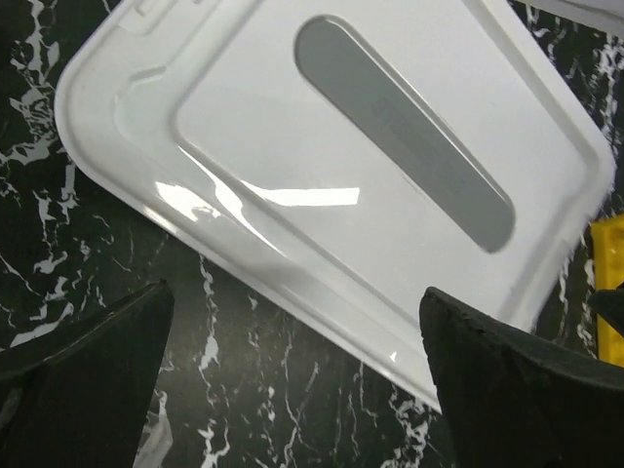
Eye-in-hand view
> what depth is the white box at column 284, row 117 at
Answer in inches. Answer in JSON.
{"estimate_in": 7}
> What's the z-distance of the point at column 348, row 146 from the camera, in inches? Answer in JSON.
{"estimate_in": 8}
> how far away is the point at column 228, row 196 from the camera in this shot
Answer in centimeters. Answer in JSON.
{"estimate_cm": 18}
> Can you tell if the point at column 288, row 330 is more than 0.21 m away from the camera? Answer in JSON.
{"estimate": true}
